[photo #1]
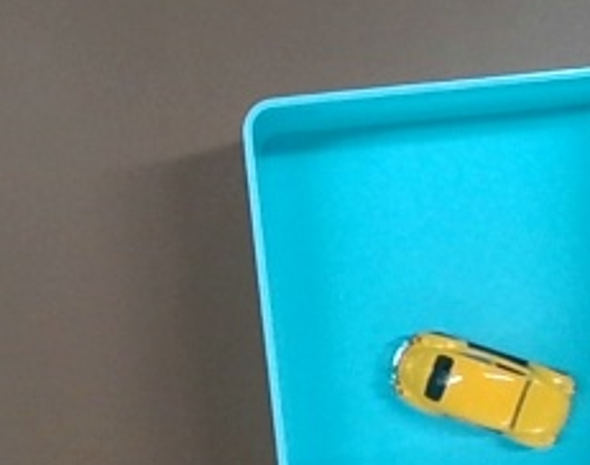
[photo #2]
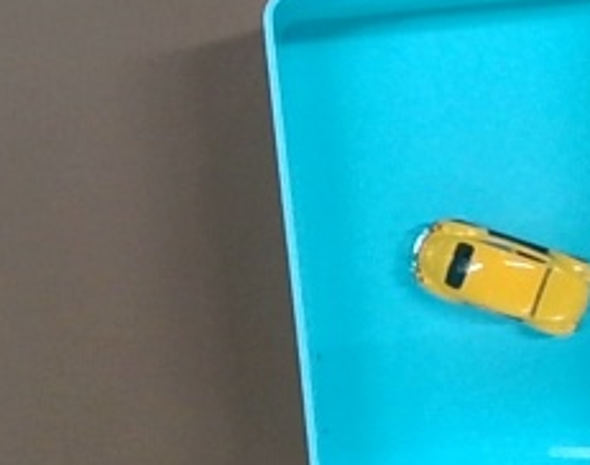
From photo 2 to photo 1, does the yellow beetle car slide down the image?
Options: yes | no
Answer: yes
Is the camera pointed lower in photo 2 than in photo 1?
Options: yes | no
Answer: yes
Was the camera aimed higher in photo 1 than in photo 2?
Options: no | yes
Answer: yes
